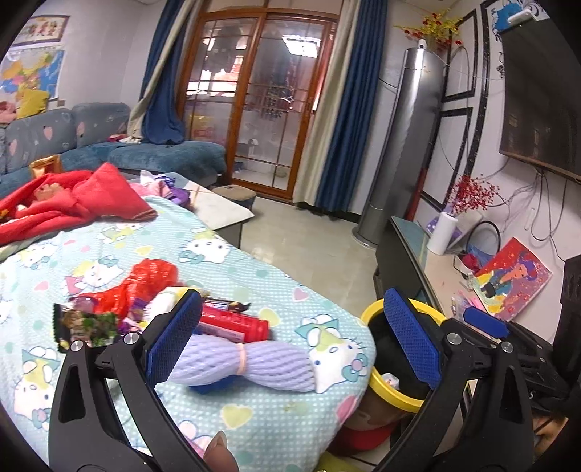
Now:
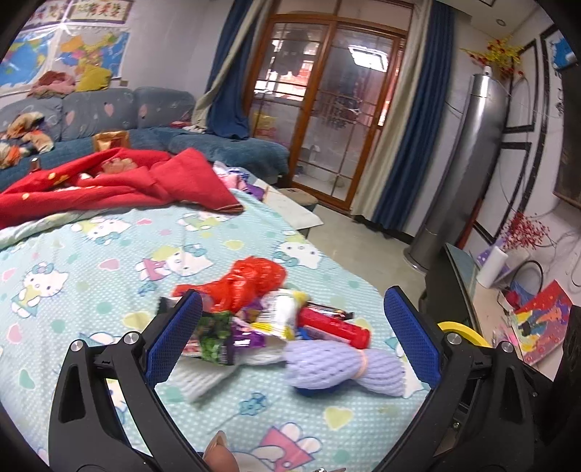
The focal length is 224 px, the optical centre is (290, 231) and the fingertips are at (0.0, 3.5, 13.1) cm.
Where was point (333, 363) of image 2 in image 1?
[200, 358]
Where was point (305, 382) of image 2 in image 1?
[174, 378]
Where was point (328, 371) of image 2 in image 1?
[196, 367]
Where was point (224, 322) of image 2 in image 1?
[110, 323]
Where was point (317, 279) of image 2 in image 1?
[222, 273]
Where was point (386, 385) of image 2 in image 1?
[285, 380]
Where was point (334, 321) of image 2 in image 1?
[225, 314]
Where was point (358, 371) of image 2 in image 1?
[239, 367]
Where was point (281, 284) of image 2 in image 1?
[174, 282]
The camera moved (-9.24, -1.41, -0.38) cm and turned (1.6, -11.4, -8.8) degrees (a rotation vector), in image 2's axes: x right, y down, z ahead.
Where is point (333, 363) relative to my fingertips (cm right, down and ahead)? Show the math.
In image 1: (200, 358)
Lens distortion: too large to triangulate
Depth by eye: about 16.1 cm
Right of the camera: about 3.6 cm
Down from the camera: about 11.0 cm
From the fingertips = (right, down, depth) - fingertips = (3.6, 11.0, 16.1) - (0.0, 3.5, 13.1) = (3.6, 7.5, 3.0) cm
Between the fingers? no
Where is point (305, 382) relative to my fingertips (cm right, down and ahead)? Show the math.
In image 1: (174, 378)
Lens distortion: too large to triangulate
Depth by eye: about 15.0 cm
Right of the camera: about 1.3 cm
Down from the camera: about 12.1 cm
From the fingertips = (right, down, depth) - fingertips = (1.3, 12.1, 15.0) - (0.0, 3.5, 13.1) = (1.3, 8.6, 1.9) cm
Between the fingers? no
